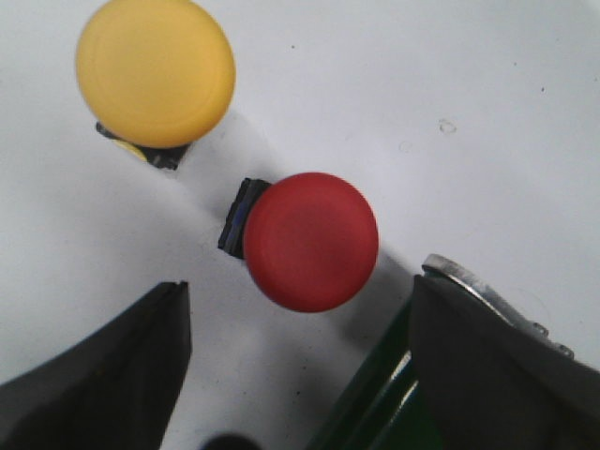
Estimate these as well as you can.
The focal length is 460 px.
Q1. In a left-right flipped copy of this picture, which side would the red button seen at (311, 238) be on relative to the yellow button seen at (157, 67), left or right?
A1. left

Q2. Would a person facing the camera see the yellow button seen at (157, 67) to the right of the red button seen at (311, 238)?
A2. yes

